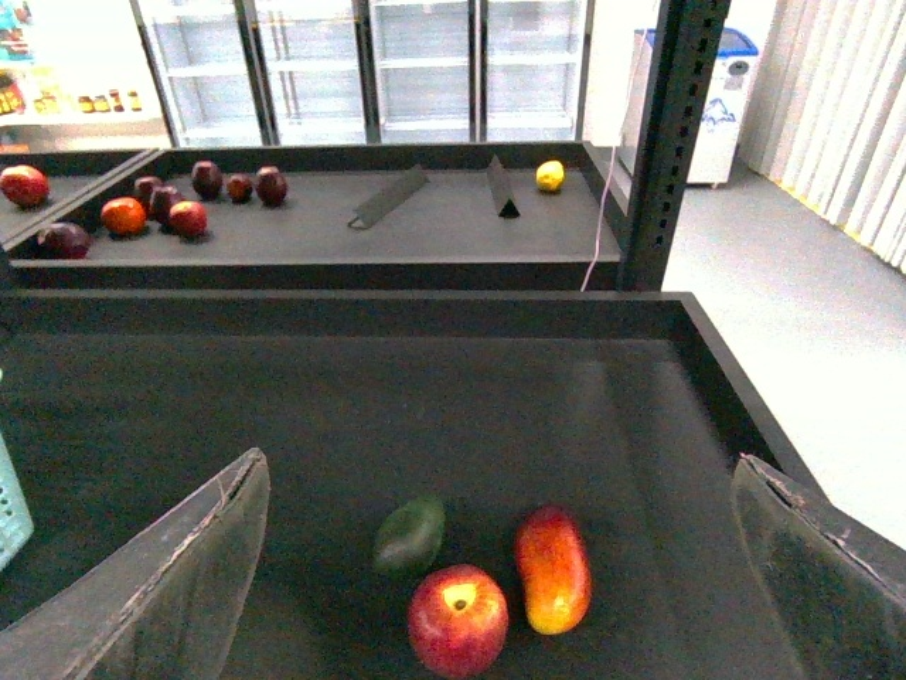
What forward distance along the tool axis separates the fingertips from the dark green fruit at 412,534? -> Approx. 28.4 centimeters.
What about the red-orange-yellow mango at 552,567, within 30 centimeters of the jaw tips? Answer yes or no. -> No
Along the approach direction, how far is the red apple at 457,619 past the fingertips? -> 19.6 centimeters or so.
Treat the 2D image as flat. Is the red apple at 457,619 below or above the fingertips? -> In the 2D image, the red apple at 457,619 is below the fingertips.
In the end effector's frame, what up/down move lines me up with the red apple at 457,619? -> In the end effector's frame, the vertical correction needed to align with the red apple at 457,619 is 33.3 centimeters down.
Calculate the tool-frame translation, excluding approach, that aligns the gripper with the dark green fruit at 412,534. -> The sideways and vertical offset from the gripper's axis to the dark green fruit at 412,534 is 4.6 centimeters to the left and 33.7 centimeters down.
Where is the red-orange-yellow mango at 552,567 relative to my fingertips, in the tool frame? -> It's 7.7 centimeters to the right, 33.8 centimeters down and 24.9 centimeters forward in the gripper's frame.
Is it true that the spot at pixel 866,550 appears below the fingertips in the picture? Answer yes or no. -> Yes.
